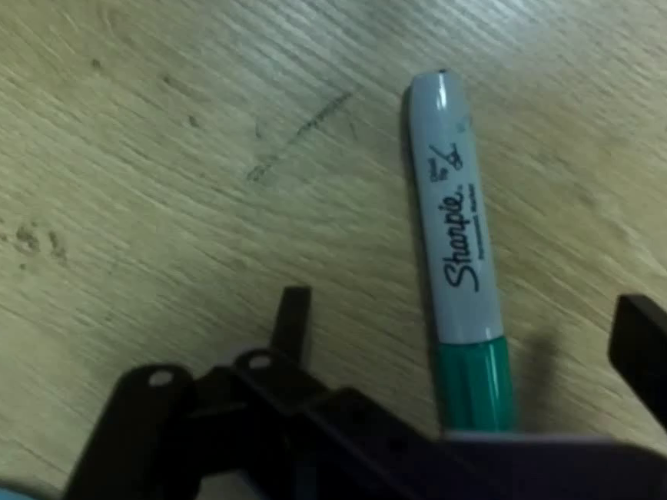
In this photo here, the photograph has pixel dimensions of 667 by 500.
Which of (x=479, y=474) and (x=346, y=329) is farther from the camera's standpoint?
(x=346, y=329)

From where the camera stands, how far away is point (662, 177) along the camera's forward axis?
184 millimetres

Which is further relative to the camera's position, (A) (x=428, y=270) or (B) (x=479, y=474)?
(A) (x=428, y=270)

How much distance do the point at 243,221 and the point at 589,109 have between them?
11.8cm

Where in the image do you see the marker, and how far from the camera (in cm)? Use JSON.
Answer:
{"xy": [459, 226], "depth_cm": 17.0}

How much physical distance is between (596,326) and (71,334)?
17.6cm

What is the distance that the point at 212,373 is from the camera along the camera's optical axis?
0.121m

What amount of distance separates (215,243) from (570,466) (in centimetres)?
12.9

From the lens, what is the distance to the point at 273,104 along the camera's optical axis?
7.13 inches

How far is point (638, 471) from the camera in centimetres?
8.8

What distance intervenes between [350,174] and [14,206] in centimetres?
10.9

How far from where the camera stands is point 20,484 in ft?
0.637

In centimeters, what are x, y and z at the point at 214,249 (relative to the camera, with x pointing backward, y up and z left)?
(-18.6, 0.0, 3.9)

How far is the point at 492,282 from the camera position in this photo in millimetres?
174

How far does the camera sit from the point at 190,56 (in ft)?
0.590

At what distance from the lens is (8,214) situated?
0.185 metres

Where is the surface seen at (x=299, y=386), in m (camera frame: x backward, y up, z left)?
(-0.107, -0.026, 0.007)
